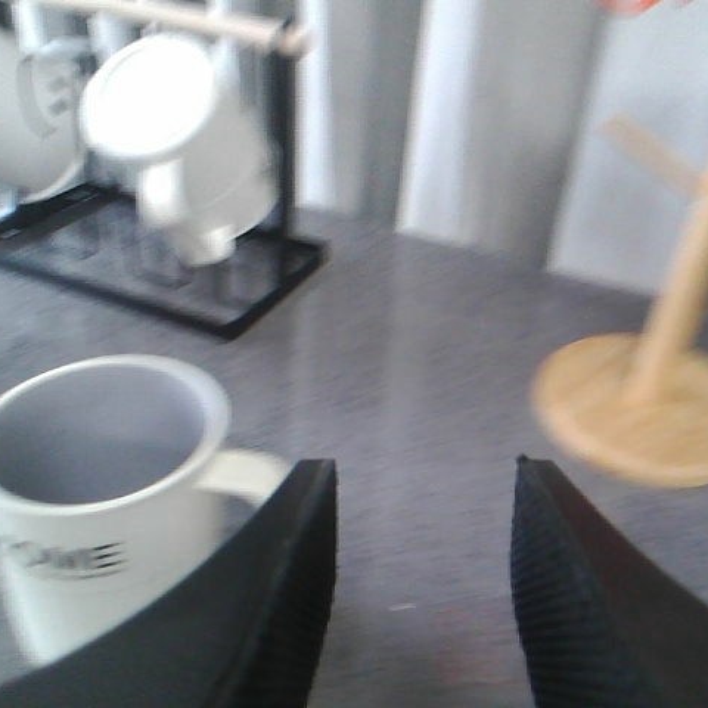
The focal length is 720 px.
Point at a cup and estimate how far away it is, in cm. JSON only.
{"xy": [160, 111], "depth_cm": 39.2}
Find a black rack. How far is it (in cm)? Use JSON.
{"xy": [81, 239], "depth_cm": 54.1}
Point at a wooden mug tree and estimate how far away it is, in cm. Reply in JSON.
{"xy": [652, 409], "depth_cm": 42.7}
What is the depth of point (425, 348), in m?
0.48
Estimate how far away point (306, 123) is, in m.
0.61
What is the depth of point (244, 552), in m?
0.08
